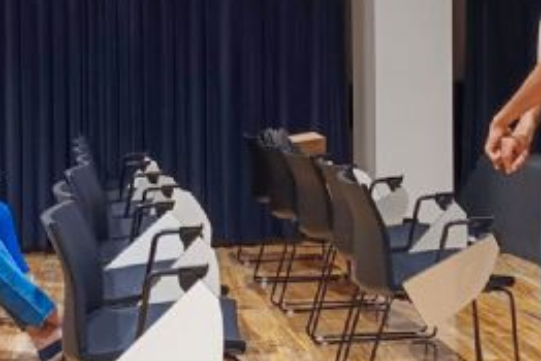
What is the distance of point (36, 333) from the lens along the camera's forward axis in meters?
3.68

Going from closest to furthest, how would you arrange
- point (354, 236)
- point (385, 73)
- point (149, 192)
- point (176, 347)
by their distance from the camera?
point (176, 347) → point (354, 236) → point (149, 192) → point (385, 73)

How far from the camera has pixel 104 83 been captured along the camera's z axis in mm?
6997

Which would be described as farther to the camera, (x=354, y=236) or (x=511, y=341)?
(x=511, y=341)

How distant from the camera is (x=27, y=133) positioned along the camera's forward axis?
695 centimetres

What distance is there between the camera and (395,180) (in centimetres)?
445

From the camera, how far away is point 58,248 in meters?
2.32

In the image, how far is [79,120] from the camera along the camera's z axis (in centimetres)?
701

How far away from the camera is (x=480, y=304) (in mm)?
5200

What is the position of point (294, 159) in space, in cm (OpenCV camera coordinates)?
(11, -9, 479)

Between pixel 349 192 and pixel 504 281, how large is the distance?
549 millimetres

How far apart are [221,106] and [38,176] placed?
1311 mm

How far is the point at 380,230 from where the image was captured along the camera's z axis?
3186 millimetres

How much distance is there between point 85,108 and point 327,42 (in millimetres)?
1695

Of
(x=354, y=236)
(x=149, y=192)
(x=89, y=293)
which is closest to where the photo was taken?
(x=89, y=293)

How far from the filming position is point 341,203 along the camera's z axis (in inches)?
152

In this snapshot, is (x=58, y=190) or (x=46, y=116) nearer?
(x=58, y=190)

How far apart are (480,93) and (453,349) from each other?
349 cm

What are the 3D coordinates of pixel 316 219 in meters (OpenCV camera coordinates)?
(0.20, 0.17, 4.67)

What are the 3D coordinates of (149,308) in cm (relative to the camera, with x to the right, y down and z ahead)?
(-33, 34, 286)

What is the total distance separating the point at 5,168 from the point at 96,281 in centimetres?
426

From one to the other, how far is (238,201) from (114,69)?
122cm
